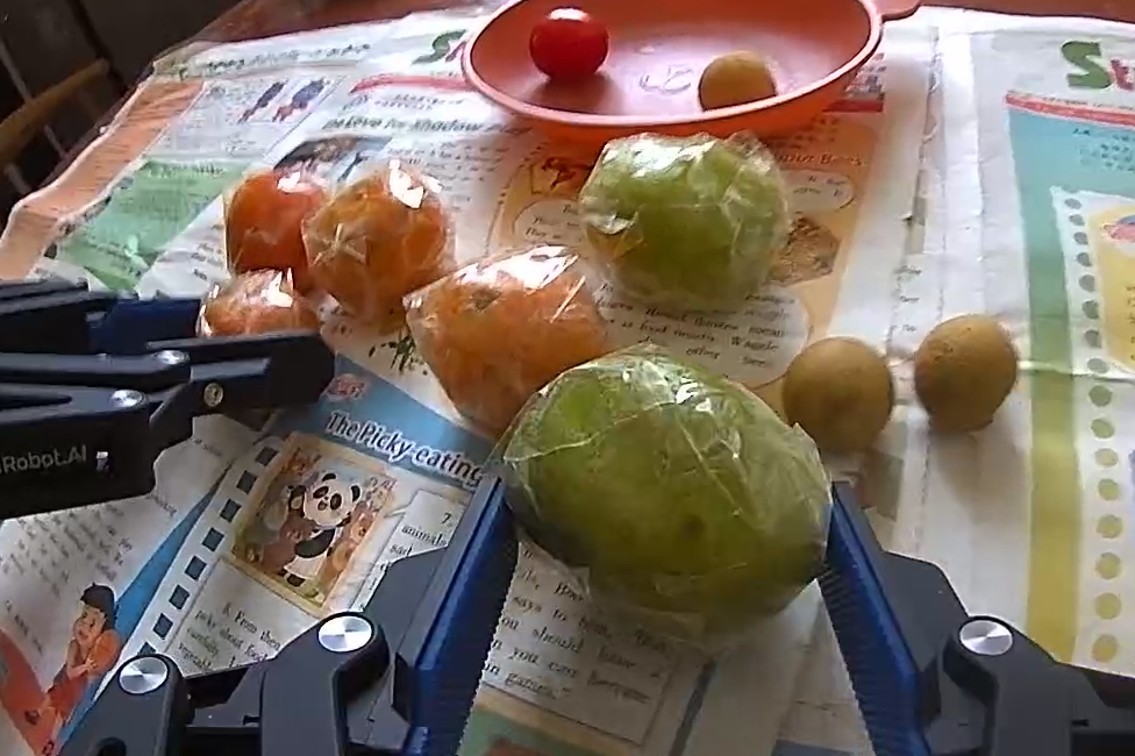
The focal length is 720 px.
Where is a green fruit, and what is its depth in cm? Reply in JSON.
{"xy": [649, 470], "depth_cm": 10.1}
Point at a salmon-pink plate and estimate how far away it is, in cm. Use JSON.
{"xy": [675, 13], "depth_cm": 28.7}
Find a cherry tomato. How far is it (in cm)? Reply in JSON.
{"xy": [565, 45], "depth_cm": 25.4}
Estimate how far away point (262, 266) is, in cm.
19.3
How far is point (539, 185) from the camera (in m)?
0.228
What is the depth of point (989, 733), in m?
0.060
